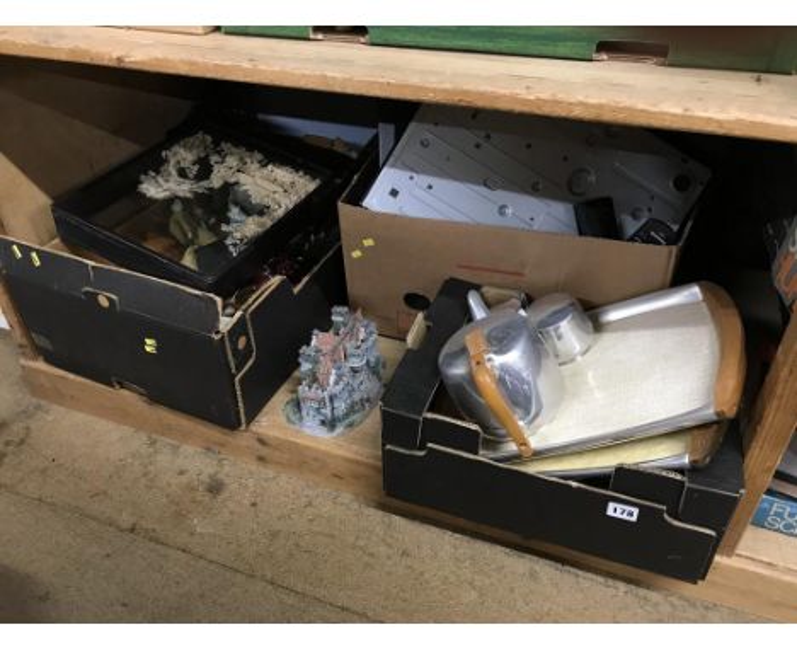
Prompt: How far back from the lens is the cardboard box near (542,501), in m?
Response: Its depth is about 1.23 meters.

Prompt: longest dimension the small figurine near (338,375)
(in m)
Response: About 0.16 meters.

Prompt: Can you estimate how long the brown cardboard box near (482,259) is, in m?
Response: It measures roughly 0.40 meters.

Prompt: What depth would a depth sensor at the camera report for the white object in box near (533,171), in m?
Response: 1.43 meters or so.

Prompt: If I'm looking through this camera, how far away is the picquot ware teapot near (501,374), in m?
Response: It's 1.21 meters away.

Prompt: The small figurine near (338,375): how wide, in m?
Response: 0.11 meters wide.

